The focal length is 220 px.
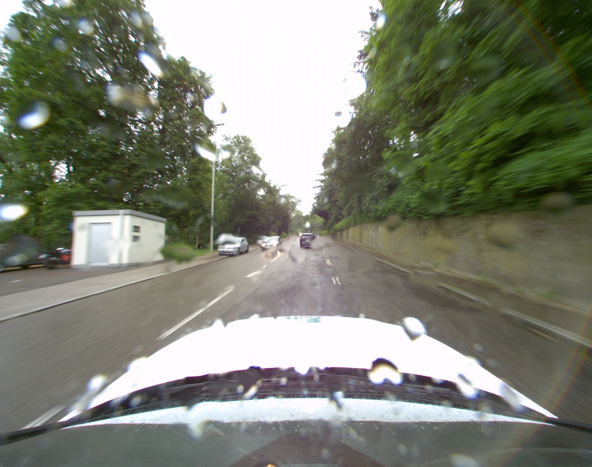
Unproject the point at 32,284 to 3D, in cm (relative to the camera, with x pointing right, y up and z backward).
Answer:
(-924, -180, -765)

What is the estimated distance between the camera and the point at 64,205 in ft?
49.9

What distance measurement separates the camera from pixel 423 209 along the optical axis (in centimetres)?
886

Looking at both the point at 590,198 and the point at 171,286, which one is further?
the point at 171,286

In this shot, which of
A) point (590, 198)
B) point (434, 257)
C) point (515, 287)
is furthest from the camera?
point (434, 257)

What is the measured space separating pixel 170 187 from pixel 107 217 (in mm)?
7074

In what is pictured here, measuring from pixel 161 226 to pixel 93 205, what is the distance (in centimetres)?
644

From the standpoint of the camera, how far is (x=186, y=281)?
7680mm

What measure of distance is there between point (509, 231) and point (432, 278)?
2311mm

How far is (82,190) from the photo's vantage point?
15.6 meters

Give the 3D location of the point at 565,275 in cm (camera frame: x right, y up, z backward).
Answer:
(504, -82, -421)

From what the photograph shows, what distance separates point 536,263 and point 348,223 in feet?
84.3

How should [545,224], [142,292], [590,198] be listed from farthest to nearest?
[142,292] > [545,224] > [590,198]

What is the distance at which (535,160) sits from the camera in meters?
4.13

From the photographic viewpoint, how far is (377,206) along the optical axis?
15.4 meters

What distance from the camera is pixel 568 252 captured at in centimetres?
417

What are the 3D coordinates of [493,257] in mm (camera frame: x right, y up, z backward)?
(5176, -677, -5924)

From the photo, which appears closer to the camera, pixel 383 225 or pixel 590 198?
pixel 590 198

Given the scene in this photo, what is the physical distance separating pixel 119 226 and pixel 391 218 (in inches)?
586

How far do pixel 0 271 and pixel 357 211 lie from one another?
2460 centimetres

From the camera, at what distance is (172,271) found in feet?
34.9

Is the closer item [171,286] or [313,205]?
[171,286]

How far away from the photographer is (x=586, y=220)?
12.7ft
